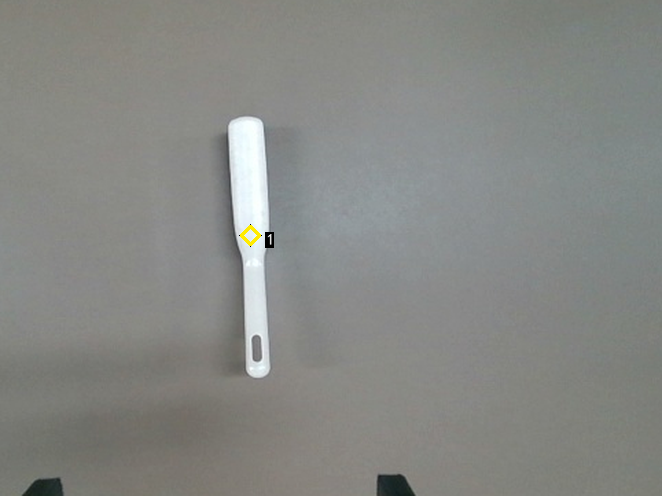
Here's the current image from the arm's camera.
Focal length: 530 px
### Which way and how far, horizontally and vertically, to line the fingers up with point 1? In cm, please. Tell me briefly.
Just 0.9 cm to the right and 7.2 cm up.

